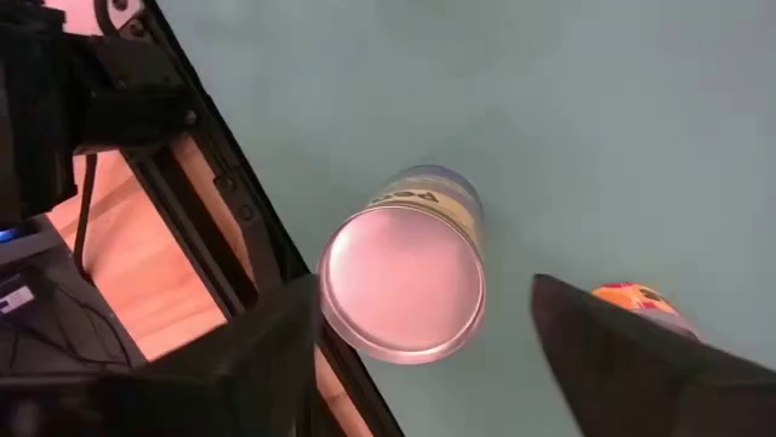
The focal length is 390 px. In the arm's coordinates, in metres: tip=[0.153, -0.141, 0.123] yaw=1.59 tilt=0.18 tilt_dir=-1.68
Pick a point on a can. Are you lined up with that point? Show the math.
Can: pixel (400, 266)
Spot straight below the gripper: (438, 234)
Offset right in the picture ~ -0.015 m
Offset up in the picture ~ -0.015 m
Picture right, in the arm's axes = (cos(yaw), sin(yaw)) = (cos(1.59), sin(1.59)) = (-0.019, 1.000)
Picture up, in the arm's axes = (-sin(yaw), cos(yaw)) = (-1.000, -0.019)
Move = offset right * picture right + offset up * picture up = -0.015 * (-0.019, 1.000) + (-0.015) * (-1.000, -0.019) = (0.015, -0.015) m
Goal = tip + move = (0.153, -0.141) + (0.015, -0.015) = (0.168, -0.156) m
Length of the move = sqrt(0.015**2 + (-0.015)**2) = 0.021 m
Lined up (within 0.02 m)? 0.021 >= 0.02, so no
